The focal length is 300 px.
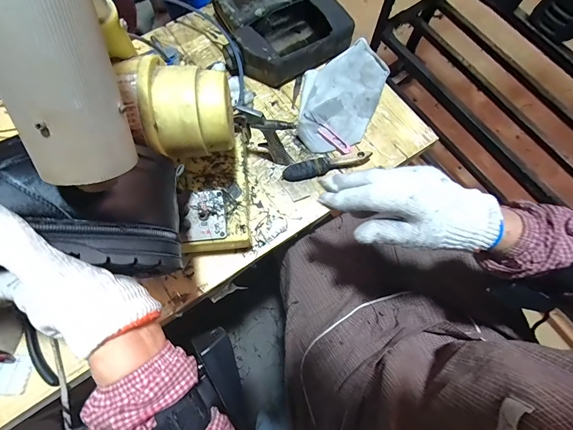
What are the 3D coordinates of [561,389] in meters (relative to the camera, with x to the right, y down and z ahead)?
(0.182, 0.115, 0.202)

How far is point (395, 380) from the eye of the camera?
0.303 m

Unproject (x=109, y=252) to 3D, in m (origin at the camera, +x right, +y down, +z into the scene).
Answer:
(-0.146, 0.031, 0.252)

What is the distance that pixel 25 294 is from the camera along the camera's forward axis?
0.683 ft

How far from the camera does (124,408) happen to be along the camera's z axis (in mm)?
204

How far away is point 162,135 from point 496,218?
1.132ft

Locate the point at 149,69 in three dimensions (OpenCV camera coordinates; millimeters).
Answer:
(-141, -150, 314)

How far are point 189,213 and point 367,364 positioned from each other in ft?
1.007

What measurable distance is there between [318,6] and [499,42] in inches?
21.77

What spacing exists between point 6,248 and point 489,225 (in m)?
0.380

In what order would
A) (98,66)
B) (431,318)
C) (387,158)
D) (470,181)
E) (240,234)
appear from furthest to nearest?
(470,181)
(387,158)
(431,318)
(240,234)
(98,66)

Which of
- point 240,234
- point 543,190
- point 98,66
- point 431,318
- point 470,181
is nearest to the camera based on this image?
point 98,66

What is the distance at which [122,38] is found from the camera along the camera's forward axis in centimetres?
30.5

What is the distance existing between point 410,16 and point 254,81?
577mm

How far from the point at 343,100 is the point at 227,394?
0.478 meters

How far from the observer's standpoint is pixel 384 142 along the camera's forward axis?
530 mm

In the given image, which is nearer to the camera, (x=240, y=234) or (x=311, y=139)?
(x=240, y=234)

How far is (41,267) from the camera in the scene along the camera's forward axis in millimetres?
203

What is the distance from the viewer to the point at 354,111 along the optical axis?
1.768 feet

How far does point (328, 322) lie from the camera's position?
1.497ft

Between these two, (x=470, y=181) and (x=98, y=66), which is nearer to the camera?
(x=98, y=66)

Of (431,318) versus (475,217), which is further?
(431,318)

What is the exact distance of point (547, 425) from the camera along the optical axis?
0.179m
